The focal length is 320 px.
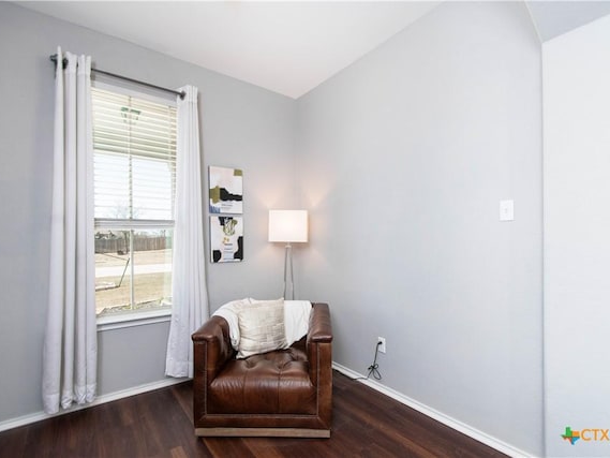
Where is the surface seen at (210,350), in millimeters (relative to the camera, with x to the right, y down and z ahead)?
(-580, 748, 1956)

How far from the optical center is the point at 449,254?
2080mm

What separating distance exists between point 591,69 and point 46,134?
10.6 ft

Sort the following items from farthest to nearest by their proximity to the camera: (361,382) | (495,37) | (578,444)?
(361,382)
(495,37)
(578,444)

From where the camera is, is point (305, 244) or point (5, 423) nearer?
point (5, 423)

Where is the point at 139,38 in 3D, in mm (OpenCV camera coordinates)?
(-1301, -1506, 2512)

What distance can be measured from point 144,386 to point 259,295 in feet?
4.05

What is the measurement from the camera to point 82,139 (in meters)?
2.26

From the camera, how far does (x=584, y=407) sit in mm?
1448

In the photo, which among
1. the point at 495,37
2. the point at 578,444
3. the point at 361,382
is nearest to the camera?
the point at 578,444

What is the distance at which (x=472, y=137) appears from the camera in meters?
1.97

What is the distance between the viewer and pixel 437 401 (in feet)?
7.03

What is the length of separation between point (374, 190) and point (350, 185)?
31cm

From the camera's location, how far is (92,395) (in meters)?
2.26

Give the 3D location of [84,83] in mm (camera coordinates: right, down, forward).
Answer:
(-1574, -1041, 2278)

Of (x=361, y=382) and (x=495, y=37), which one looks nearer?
(x=495, y=37)

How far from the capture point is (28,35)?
7.16ft

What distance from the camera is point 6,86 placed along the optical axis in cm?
211

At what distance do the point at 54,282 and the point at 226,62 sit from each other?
2.22 metres

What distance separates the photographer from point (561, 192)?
1522mm

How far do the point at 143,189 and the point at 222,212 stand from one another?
0.69m

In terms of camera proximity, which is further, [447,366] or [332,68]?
[332,68]

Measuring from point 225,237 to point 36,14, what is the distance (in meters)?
2.08
